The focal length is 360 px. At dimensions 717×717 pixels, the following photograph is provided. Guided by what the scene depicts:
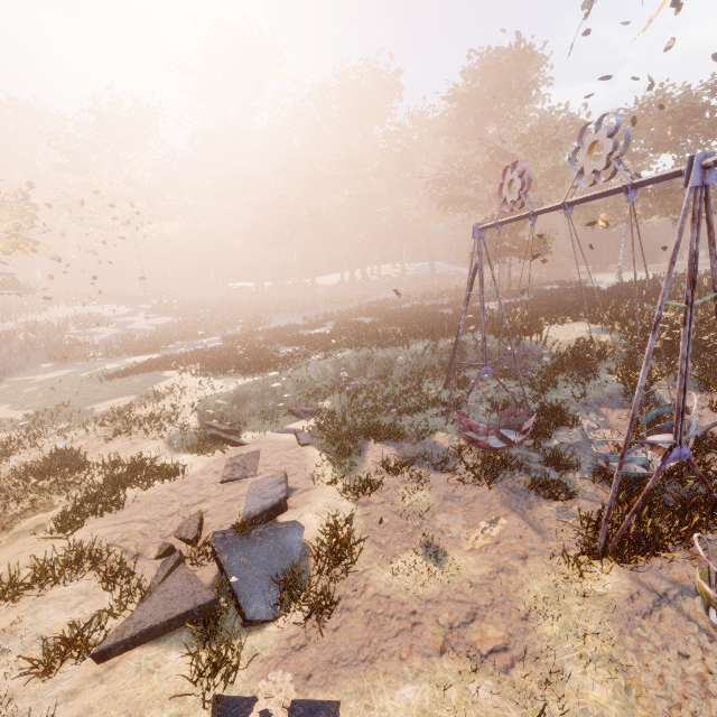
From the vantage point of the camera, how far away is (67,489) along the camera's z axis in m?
10.3

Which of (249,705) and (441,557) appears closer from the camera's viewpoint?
(249,705)

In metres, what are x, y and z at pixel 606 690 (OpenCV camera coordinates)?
(3.04, 4.07, 4.39)

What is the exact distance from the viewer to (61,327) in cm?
3672

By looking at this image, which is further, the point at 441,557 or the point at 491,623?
the point at 441,557

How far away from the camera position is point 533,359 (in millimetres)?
15938

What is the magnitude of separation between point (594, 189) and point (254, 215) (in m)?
50.7

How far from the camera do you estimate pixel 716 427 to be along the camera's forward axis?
10016 millimetres

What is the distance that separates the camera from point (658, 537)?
6031 millimetres

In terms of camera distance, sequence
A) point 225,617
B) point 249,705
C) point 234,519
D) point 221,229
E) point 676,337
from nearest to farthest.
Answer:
point 249,705, point 225,617, point 234,519, point 676,337, point 221,229

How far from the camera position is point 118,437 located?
13.6 m

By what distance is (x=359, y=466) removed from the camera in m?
10.1

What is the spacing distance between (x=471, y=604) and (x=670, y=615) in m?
2.74

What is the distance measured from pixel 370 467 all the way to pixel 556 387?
843cm

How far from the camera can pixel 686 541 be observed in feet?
20.6

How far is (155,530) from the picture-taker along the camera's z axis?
27.7 feet

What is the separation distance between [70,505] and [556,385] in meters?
16.0

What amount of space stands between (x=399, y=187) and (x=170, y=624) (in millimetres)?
61116

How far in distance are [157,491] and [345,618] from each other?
7.16 m

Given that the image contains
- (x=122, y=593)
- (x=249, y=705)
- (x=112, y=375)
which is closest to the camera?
(x=249, y=705)

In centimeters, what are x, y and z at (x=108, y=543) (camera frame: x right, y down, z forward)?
(-542, 401, 776)

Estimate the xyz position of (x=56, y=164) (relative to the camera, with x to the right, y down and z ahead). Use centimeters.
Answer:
(-3982, -2564, 4728)

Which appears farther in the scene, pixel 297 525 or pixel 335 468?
pixel 335 468
